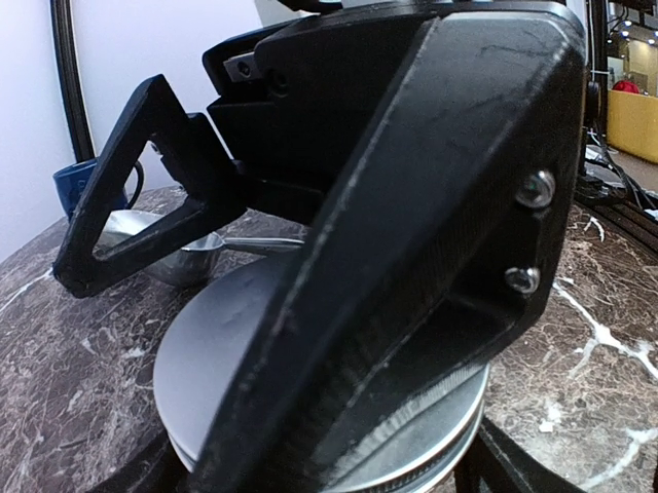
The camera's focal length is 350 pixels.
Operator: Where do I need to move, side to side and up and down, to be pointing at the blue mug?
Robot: 29.3 cm left, then 2.4 cm up
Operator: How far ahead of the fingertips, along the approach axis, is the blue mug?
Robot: approx. 27.3 cm
